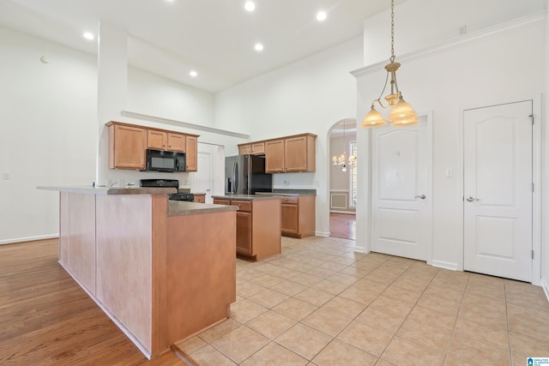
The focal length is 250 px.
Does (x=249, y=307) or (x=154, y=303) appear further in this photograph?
(x=249, y=307)

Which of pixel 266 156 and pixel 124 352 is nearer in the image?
pixel 124 352

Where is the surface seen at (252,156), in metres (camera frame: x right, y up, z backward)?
(-0.53, 0.64, -5.98)

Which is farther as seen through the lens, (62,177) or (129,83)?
(129,83)

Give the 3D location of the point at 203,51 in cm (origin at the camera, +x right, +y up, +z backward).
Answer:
(-159, 296, -560)

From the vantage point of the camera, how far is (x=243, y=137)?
7.03 metres

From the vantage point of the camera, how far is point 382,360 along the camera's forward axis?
1.57m

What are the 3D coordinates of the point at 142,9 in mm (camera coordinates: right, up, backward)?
(-2228, 2932, -4203)

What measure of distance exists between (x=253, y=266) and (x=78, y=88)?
17.8ft

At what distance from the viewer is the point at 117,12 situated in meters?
4.27

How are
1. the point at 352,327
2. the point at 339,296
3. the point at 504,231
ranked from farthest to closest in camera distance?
the point at 504,231 > the point at 339,296 > the point at 352,327

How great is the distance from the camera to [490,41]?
310cm

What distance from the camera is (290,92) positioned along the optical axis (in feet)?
20.1

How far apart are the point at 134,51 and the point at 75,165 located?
280cm

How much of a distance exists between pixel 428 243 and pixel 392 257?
0.56 meters

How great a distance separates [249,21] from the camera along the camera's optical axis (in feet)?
14.9

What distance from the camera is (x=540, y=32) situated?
111 inches

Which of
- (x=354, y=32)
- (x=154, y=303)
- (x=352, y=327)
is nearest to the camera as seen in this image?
(x=154, y=303)

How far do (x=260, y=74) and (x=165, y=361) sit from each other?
6593 millimetres

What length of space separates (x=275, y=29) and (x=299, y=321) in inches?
194

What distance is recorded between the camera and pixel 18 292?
254cm

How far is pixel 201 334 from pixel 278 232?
7.35 ft

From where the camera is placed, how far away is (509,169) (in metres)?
2.97
